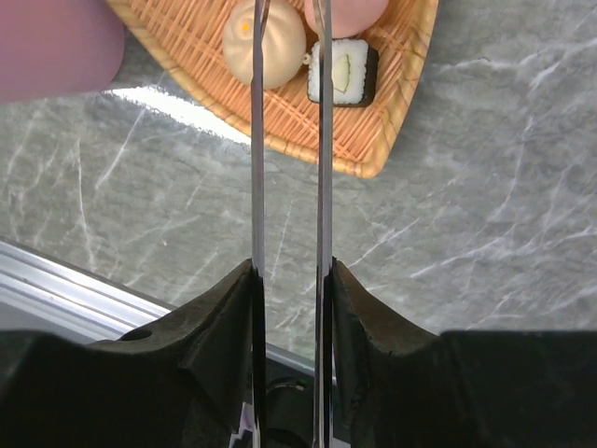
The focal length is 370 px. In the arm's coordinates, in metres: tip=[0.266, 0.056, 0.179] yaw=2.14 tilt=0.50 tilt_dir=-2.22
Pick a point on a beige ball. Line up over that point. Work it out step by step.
Beige ball: at (281, 42)
Where the gripper would land: (339, 163)
Offset right in the image ≈ -0.035 m
Offset up in the image ≈ 0.089 m
Image right, in the arm's axes = (cos(yaw), sin(yaw)) = (cos(2.14), sin(2.14)) = (-0.539, 0.842)
Image up, in the arm's axes = (-sin(yaw), cos(yaw)) = (-0.842, -0.539)
Move = offset right × image right + offset up × image up = -0.035 × (-0.539, 0.842) + 0.089 × (-0.842, -0.539) = (-0.056, -0.077) m
Goal = tip + move = (0.266, 0.056) + (-0.056, -0.077) = (0.210, -0.021) m
Length of the move = √((-0.056)² + (-0.077)²) = 0.095 m
Lined up to begin with (within 0.02 m)? 0.095 ≥ 0.02, so no
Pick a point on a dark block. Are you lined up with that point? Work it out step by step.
Dark block: at (344, 74)
Where the gripper would land: (339, 163)
Offset right in the image ≈ 0.006 m
Offset up in the image ≈ 0.070 m
Image right, in the arm's axes = (cos(yaw), sin(yaw)) = (cos(2.14), sin(2.14)) = (-0.539, 0.842)
Image up, in the arm's axes = (-sin(yaw), cos(yaw)) = (-0.842, -0.539)
Move = offset right × image right + offset up × image up = 0.006 × (-0.539, 0.842) + 0.070 × (-0.842, -0.539) = (-0.062, -0.033) m
Goal = tip + move = (0.266, 0.056) + (-0.062, -0.033) = (0.204, 0.023) m
Length of the move = √((-0.062)² + (-0.033)²) = 0.070 m
Lined up (within 0.02 m)? 0.070 ≥ 0.02, so no
